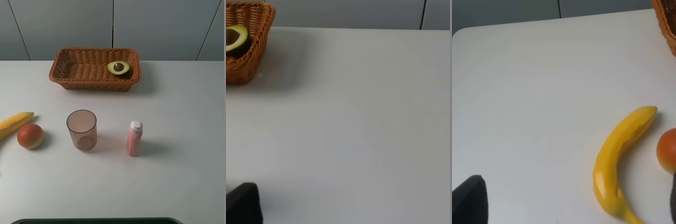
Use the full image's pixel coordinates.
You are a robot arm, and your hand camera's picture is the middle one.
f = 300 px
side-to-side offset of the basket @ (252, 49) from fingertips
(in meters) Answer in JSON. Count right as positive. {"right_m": -0.187}
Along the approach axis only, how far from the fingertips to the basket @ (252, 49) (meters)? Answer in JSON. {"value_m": 0.400}
